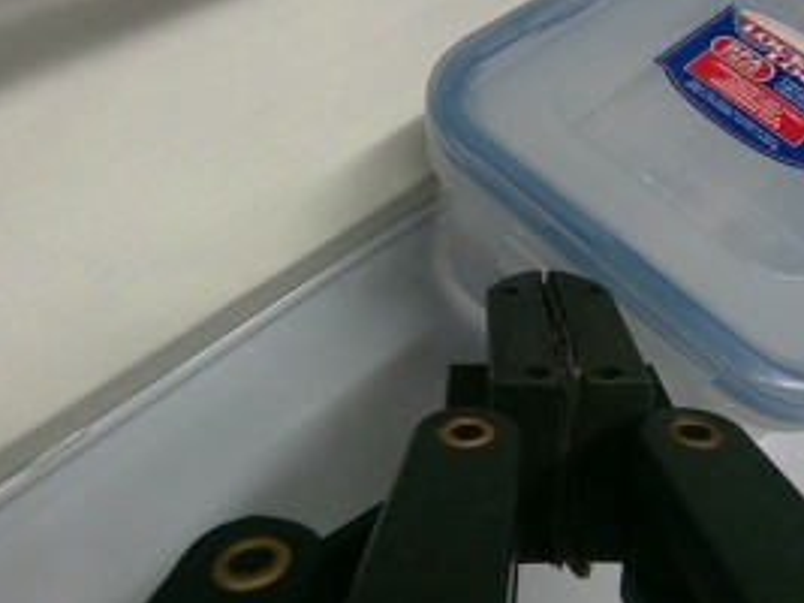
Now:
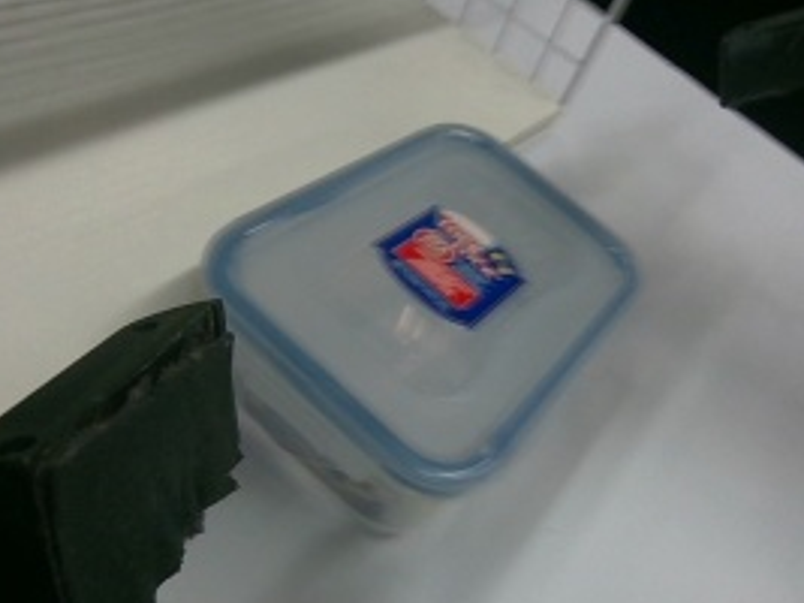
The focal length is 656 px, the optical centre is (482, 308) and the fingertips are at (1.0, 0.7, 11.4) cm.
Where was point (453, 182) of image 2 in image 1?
out of view
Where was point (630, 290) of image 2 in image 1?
out of view
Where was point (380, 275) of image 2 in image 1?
[673, 102]
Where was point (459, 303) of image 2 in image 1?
[792, 136]
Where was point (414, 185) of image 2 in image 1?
out of view
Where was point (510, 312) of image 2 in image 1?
out of view
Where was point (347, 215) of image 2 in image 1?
[612, 24]
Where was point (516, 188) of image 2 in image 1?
out of view
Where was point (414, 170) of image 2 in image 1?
out of view
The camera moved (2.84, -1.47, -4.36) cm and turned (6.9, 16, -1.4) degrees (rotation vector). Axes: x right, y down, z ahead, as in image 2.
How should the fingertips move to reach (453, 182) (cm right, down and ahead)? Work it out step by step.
Match in image 1: out of view, so can't triangulate
Depth by eye: about 21.2 cm
Right of the camera = (x - centre x) * depth / focal length = (453 - 482) * 21.2 / 656 = -0.9 cm
Down from the camera = (y - centre y) * depth / focal length = (182 - 308) * 21.2 / 656 = -4.1 cm
From the fingertips = (right, down, depth) - fingertips = (-0.9, -4.1, 21.2) - (1.0, 0.7, 11.4) = (-1.9, -4.8, 9.8) cm
Between the fingers? no
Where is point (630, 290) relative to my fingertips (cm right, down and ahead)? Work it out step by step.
Match in image 1: out of view, so can't triangulate
Depth by eye: about 21.6 cm
Right of the camera = (x - centre x) * depth / focal length = (630 - 482) * 21.6 / 656 = 4.9 cm
Down from the camera = (y - centre y) * depth / focal length = (290 - 308) * 21.6 / 656 = -0.6 cm
From the fingertips = (right, down, depth) - fingertips = (4.9, -0.6, 21.6) - (1.0, 0.7, 11.4) = (3.9, -1.3, 10.2) cm
Between the fingers? no
